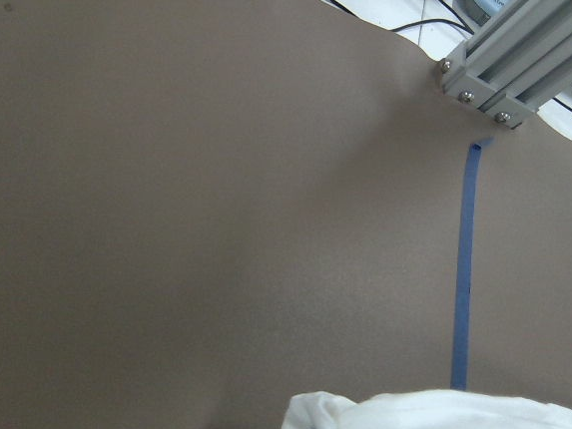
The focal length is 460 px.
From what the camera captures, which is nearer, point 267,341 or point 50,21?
point 267,341

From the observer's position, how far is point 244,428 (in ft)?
0.631

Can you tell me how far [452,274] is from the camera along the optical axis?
265mm

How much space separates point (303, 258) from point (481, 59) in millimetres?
177

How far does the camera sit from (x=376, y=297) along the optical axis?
0.239 meters

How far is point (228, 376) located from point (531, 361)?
0.585ft

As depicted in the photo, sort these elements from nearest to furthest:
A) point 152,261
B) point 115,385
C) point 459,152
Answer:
point 115,385 < point 152,261 < point 459,152

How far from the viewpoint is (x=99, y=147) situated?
215 mm

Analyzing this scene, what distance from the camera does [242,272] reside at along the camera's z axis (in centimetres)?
21.8

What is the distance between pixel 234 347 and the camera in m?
0.203

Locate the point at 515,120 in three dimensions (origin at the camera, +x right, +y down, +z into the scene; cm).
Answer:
(16.4, -6.7, 32.6)

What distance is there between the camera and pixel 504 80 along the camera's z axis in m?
0.297

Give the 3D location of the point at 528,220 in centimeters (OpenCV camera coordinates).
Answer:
(16.3, 0.4, 30.8)

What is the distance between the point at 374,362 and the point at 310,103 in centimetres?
14.9

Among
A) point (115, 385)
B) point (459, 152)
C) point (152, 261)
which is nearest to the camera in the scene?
point (115, 385)

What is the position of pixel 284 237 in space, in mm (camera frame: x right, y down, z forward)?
(-1, 12, 233)

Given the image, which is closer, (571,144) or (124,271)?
(124,271)

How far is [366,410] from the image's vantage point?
0.175m

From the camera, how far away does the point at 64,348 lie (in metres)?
0.179

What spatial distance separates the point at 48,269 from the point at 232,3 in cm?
18.6

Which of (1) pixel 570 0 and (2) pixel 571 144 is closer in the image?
(1) pixel 570 0

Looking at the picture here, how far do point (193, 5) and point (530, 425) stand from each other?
0.281 m

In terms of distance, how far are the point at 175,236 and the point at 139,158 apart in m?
0.042
